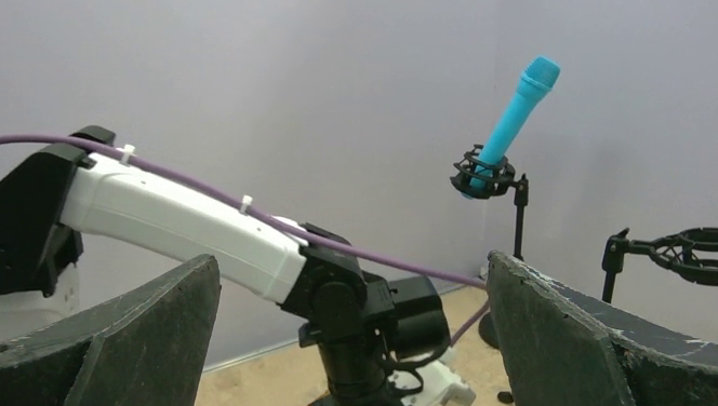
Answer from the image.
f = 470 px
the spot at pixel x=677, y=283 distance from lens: 66.2 cm
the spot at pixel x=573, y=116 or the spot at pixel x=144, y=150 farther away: The spot at pixel x=573, y=116
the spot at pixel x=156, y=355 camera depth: 10.5 cm
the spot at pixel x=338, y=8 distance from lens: 73.5 cm
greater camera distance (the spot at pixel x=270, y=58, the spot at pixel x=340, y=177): The spot at pixel x=340, y=177
